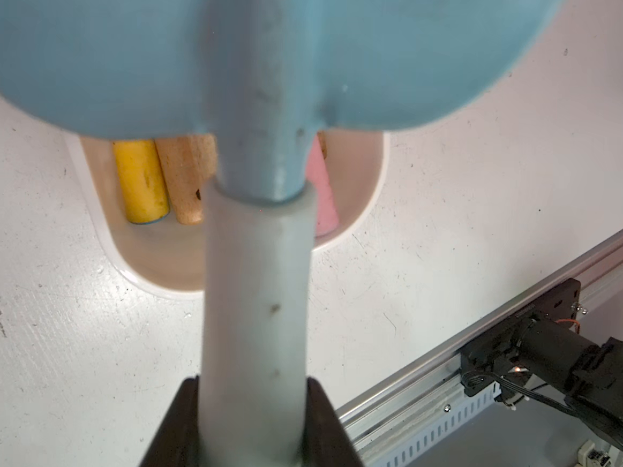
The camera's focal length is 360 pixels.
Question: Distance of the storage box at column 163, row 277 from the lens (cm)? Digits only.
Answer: 17.4

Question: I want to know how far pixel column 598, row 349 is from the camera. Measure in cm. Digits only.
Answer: 45.4

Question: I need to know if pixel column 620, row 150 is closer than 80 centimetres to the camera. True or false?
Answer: True.

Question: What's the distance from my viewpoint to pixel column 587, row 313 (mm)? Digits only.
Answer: 591

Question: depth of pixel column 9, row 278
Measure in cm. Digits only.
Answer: 18.4

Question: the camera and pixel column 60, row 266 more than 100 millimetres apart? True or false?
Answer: True.

